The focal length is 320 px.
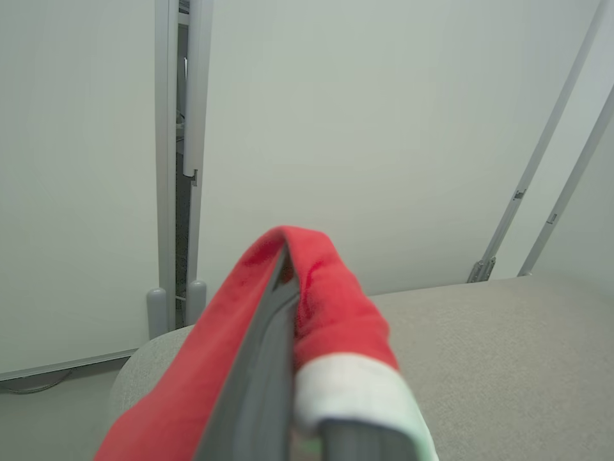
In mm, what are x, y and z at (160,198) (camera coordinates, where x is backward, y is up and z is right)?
(-573, 59, -267)

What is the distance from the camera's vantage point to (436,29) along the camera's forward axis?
2.056ft

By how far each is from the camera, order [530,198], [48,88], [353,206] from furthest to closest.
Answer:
[530,198] → [353,206] → [48,88]

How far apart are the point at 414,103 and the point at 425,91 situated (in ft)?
0.122

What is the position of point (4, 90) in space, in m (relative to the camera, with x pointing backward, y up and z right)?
(-0.410, 0.191, -0.414)

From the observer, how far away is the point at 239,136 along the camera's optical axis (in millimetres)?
581

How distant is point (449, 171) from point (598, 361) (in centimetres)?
53.3

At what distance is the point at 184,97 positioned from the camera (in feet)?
1.701

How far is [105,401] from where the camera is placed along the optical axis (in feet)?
2.185

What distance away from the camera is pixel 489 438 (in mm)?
333

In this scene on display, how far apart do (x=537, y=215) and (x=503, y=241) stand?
0.504 ft

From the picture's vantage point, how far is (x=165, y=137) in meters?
0.530

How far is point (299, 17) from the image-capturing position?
52.2 cm

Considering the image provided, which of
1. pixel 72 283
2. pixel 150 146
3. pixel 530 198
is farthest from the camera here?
pixel 530 198

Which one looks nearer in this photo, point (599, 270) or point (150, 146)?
point (150, 146)

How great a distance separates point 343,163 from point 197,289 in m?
0.429

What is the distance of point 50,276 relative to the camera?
55.1cm

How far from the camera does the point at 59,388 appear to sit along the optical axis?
2.201ft

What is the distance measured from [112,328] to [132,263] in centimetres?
16.5

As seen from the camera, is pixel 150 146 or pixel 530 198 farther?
pixel 530 198

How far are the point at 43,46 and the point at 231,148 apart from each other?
0.966 feet

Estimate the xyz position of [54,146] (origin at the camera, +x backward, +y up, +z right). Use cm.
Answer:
(-46.6, 12.7, -38.3)

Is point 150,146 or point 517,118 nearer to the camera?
point 150,146
